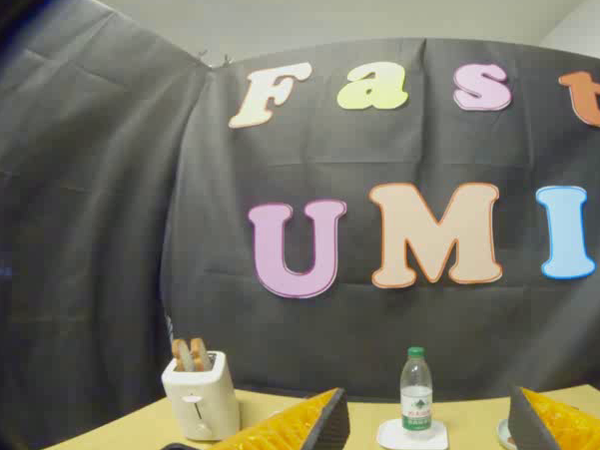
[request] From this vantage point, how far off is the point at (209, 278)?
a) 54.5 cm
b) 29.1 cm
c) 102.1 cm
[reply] c
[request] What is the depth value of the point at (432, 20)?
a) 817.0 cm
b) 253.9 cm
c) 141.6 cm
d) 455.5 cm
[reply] c
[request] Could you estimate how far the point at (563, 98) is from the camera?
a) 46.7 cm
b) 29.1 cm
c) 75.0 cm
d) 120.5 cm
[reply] c
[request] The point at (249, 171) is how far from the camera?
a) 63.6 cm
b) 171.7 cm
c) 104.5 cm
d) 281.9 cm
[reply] c
